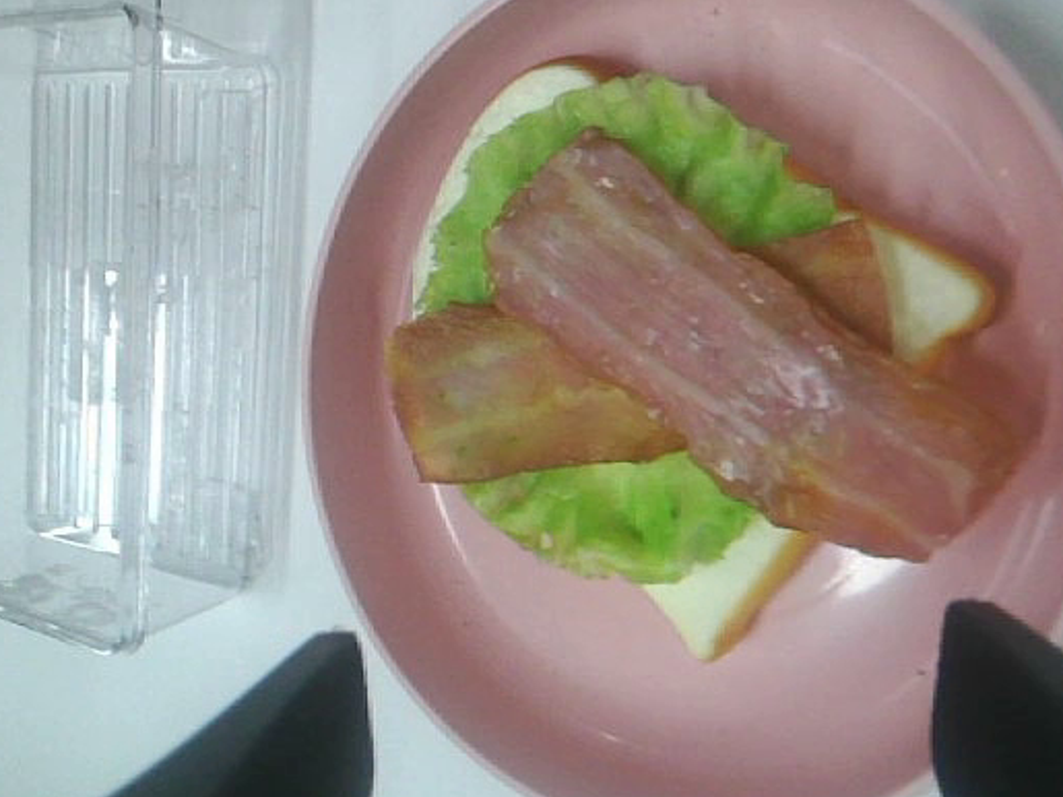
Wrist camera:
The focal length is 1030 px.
If the arm must grab whichever item is horizontally nearer the left edge of the image, which does it take, the lettuce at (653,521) or the bacon strip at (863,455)?
=> the lettuce
Would taping a card over the right half of the image leave the bacon strip mostly uncovered?
=> no
